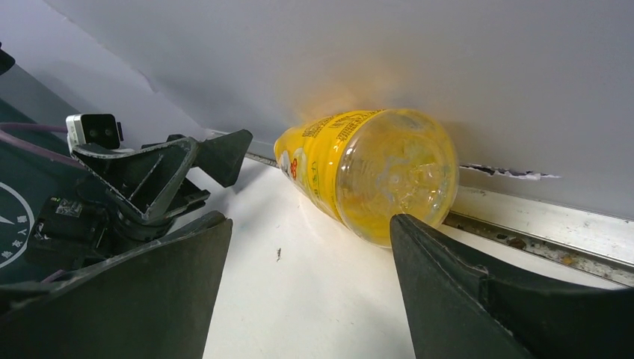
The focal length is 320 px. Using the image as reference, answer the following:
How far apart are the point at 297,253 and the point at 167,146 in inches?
5.66

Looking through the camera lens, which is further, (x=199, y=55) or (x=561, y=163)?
(x=199, y=55)

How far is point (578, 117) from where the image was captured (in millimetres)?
115

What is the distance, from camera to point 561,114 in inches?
4.66

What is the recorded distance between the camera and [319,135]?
19.3cm

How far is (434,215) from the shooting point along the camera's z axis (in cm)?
17.1

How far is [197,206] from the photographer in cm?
35.5

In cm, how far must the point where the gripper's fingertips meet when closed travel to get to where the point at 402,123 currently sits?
6.4

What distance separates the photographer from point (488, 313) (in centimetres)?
6.7

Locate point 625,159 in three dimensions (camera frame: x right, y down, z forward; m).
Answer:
(0.113, -0.007, 0.116)

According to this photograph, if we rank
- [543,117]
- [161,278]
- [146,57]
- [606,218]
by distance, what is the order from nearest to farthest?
[161,278], [543,117], [606,218], [146,57]

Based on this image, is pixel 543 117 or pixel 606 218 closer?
pixel 543 117

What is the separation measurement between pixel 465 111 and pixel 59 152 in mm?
485

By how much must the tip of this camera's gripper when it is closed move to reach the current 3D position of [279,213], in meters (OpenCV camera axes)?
(-0.030, 0.015, 0.153)

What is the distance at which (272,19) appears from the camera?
19.2 cm

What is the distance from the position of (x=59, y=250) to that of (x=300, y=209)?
27.1 centimetres

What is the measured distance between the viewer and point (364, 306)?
0.593ft

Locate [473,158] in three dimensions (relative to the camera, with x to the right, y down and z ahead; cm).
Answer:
(8.9, -1.1, 17.9)

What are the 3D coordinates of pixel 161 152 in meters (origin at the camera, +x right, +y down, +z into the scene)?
(-0.133, -0.022, 0.278)

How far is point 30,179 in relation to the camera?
1.279ft

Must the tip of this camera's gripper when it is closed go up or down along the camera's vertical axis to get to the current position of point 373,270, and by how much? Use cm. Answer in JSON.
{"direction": "down", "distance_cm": 3.7}

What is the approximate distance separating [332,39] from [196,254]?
12.8cm

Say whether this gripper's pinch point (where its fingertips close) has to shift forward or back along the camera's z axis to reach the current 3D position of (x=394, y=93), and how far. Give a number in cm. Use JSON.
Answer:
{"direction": "forward", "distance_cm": 2.6}

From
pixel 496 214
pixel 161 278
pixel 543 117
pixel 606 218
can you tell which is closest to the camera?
pixel 161 278

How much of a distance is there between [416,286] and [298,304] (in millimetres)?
120

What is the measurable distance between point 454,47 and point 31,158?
486 millimetres
